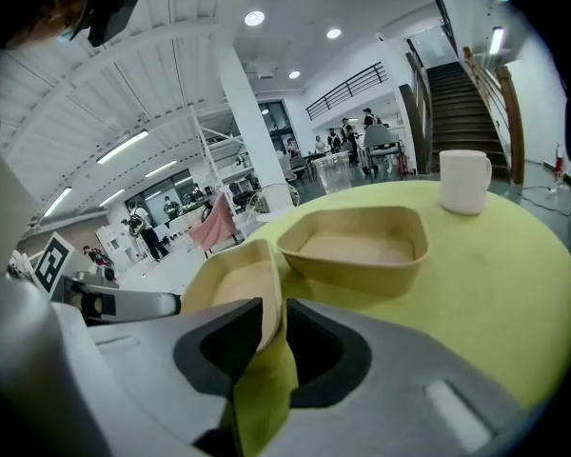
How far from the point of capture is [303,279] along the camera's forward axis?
176 millimetres

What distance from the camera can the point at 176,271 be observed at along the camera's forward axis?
2.037 m

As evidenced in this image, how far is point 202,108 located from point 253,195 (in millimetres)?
2492

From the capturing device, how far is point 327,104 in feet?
17.872

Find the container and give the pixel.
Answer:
[230,283]

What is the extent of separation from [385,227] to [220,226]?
6.082 ft

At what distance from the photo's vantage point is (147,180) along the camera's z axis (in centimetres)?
380.0

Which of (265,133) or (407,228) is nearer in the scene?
(407,228)

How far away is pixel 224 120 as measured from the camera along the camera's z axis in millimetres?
1676

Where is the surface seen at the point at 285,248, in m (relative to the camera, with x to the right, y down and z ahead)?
(0.001, 0.026, 0.192)

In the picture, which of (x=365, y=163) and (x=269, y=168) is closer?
(x=269, y=168)

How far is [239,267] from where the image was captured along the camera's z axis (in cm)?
20.1

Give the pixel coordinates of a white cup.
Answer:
[464,179]

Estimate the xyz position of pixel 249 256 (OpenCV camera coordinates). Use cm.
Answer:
(-5.0, 4.0, 19.6)

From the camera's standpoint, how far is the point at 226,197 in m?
1.642

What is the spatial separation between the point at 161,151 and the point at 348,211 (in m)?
5.380

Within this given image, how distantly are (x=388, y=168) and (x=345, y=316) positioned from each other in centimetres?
292.9

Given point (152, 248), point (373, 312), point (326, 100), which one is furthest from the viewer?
point (326, 100)

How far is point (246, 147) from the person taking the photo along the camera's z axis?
1.500 metres
